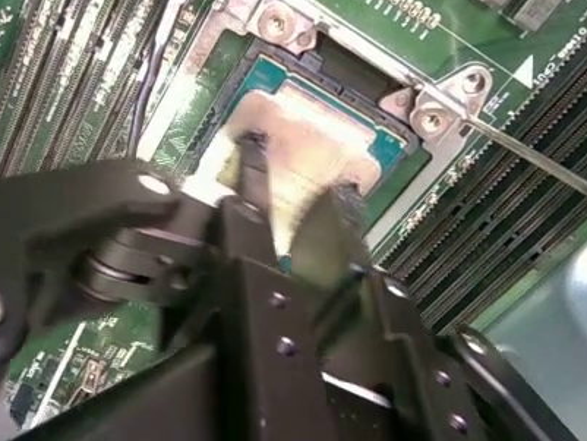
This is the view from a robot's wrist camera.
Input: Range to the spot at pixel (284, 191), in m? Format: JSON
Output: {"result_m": 0.158}
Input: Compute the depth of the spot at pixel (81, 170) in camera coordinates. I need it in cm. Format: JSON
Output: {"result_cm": 10.1}
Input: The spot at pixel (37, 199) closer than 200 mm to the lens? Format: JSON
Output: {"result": true}
